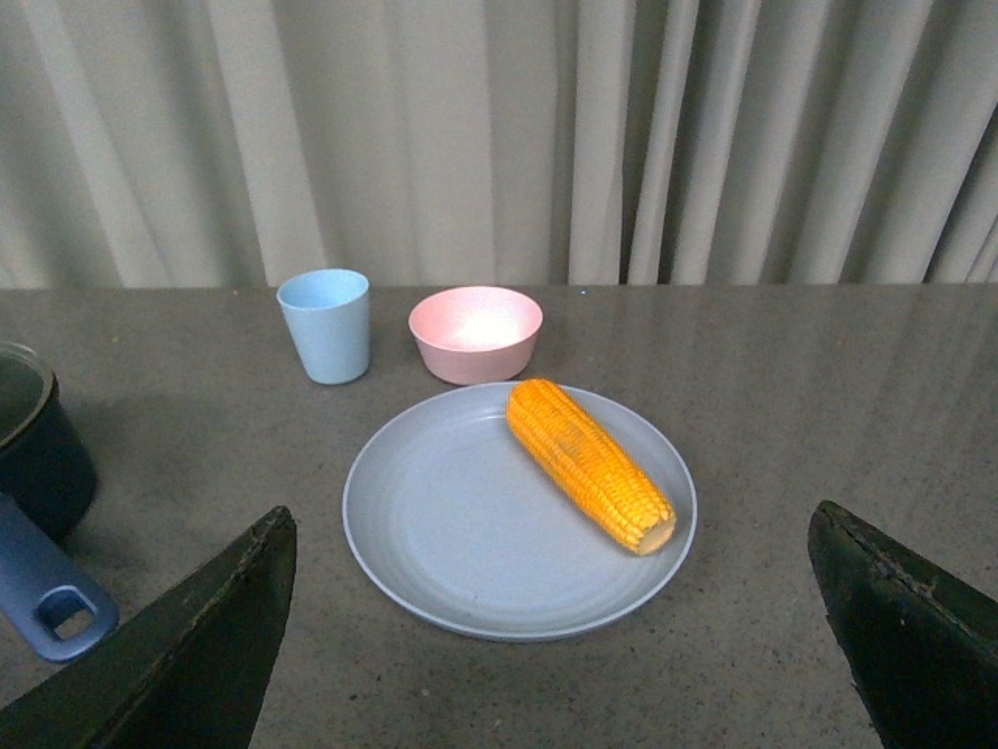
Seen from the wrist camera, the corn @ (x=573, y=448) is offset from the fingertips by 3.9cm right.
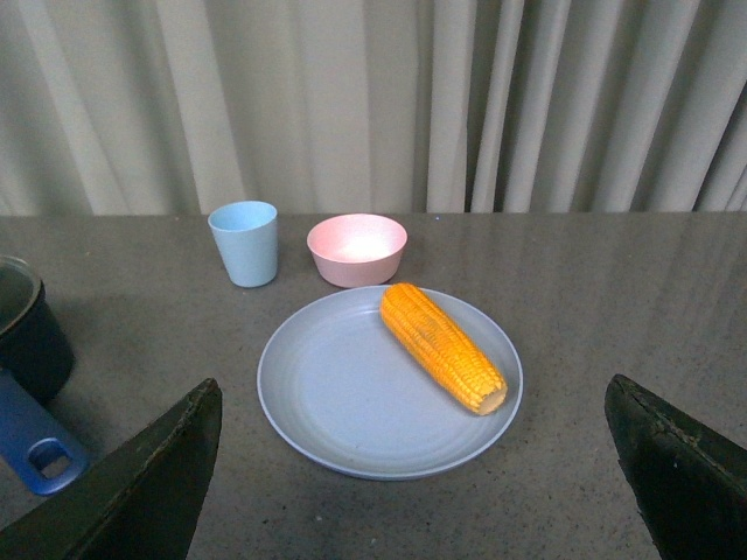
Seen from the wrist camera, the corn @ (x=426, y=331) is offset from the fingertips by 3.8cm right.
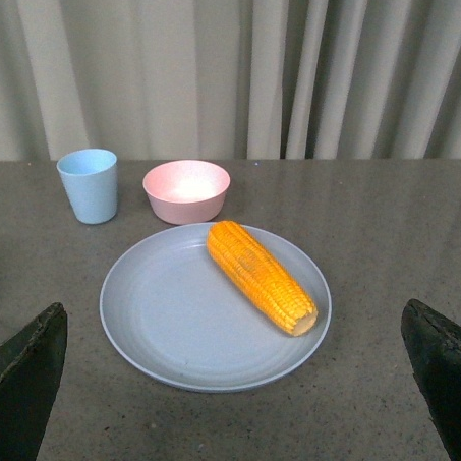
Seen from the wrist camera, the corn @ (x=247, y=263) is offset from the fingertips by 3.9cm right.
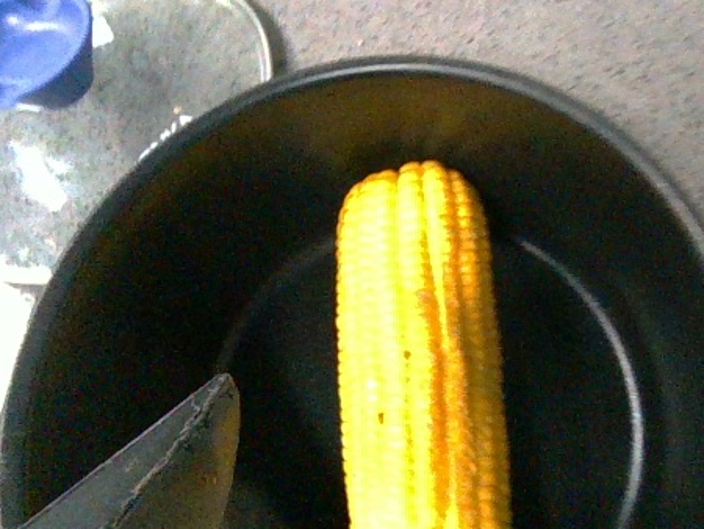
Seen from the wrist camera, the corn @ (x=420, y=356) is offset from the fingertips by 1.5cm left.
